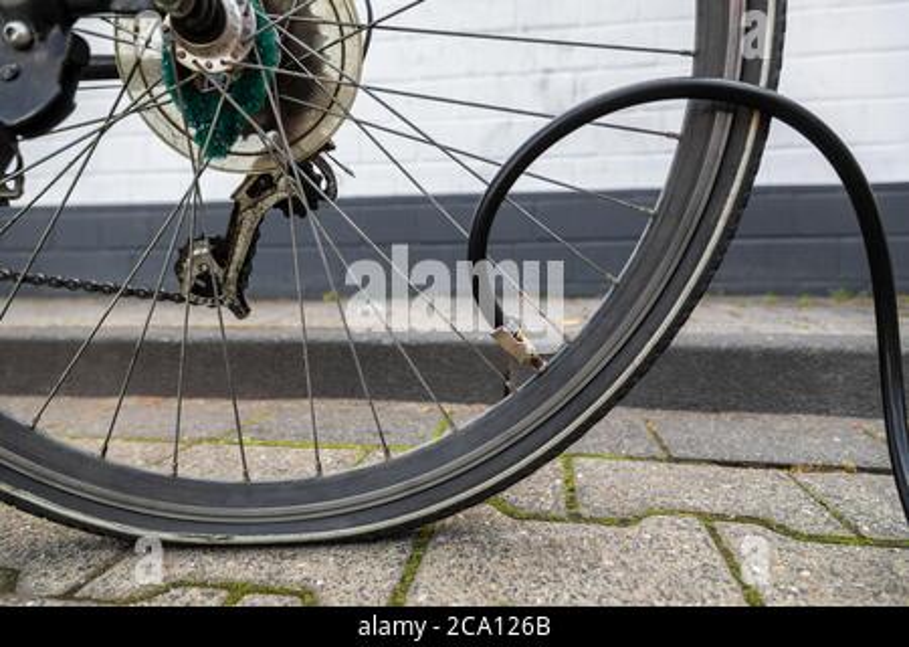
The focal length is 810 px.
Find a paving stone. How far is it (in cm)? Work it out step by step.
Location: (570, 563)
Edge pixels: (425, 563), (728, 571)
Size in the image = sqrt((728 - 425)^2 + (571 - 563)^2) = 303 px
Physical size: about 18.2 cm
Distance = focal length * physical size / size in the image = 810 * 18.2 / 303 = 48.7 cm
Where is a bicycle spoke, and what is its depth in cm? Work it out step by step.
Location: (503, 37)
Edge pixels: (297, 21), (693, 53)
Size in the image = sqrt((693 - 297)^2 + (53 - 21)^2) = 397 px
Physical size: about 24.3 cm
Distance = focal length * physical size / size in the image = 810 * 24.3 / 397 = 49.6 cm
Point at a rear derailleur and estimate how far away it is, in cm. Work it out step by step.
Location: (241, 239)
Edge pixels: (188, 300), (320, 156)
Size in the image = sqrt((320 - 188)^2 + (300 - 156)^2) = 195 px
Physical size: about 12.8 cm
Distance = focal length * physical size / size in the image = 810 * 12.8 / 195 = 53.2 cm
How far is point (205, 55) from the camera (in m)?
0.475
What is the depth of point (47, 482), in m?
0.491
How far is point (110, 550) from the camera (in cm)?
50.9
